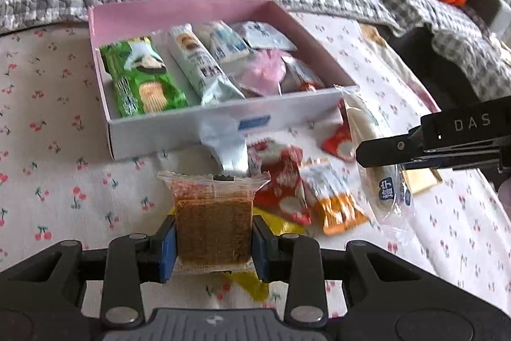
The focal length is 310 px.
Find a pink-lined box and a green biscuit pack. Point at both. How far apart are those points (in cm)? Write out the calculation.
Pink-lined box: pixel (144, 134), depth: about 23.0 cm
Green biscuit pack: pixel (144, 84), depth: about 24.3 cm
Offset across the image: about 4.1 cm
Depth offset = 24.3 - 23.0 = 1.3 cm
Total distance = sqrt(offset across the image^2 + depth offset^2) = sqrt(4.1^2 + 1.3^2) = 4.3 cm
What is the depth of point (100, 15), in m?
0.321
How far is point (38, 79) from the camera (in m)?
0.293
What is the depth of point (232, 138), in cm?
26.3
